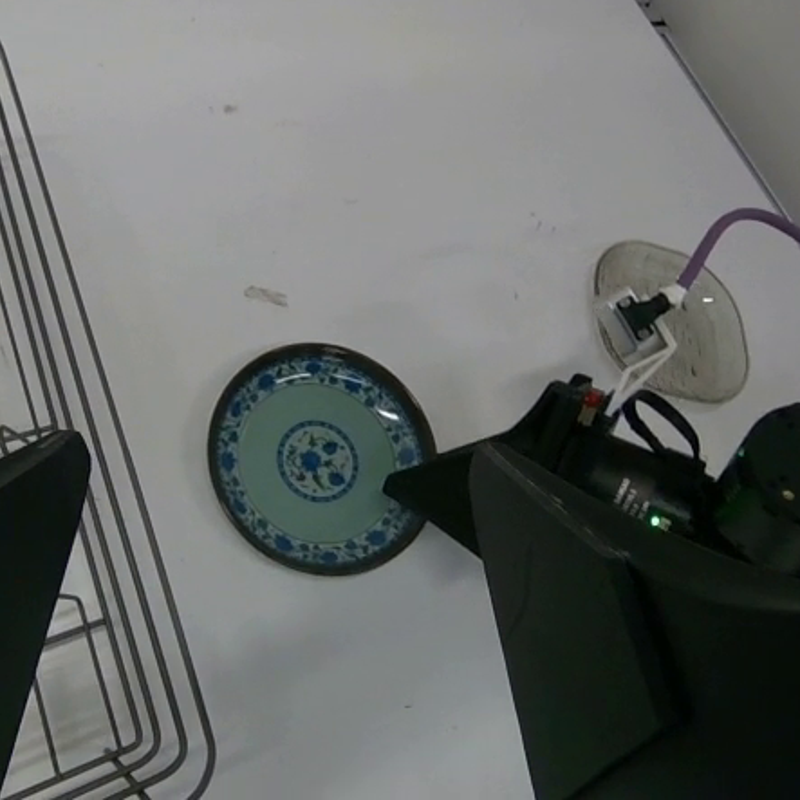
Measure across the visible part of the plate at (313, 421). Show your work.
Actual size ≈ 14.8 cm
Opposite edges: (302, 569), (336, 348)
Size in pixels = sqrt((336 - 302)^2 + (569 - 348)^2) = 224 px
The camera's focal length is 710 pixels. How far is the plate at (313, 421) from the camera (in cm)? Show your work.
Depth = focal length * actual size / size in pixels = 710 * 14.8 / 224 = 46.9 cm
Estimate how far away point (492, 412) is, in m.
0.510
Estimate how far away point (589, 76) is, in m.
0.704
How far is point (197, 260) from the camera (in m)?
0.493
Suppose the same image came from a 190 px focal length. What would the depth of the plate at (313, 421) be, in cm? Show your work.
Depth = focal length * actual size / size in pixels = 190 * 14.8 / 224 = 12.6 cm
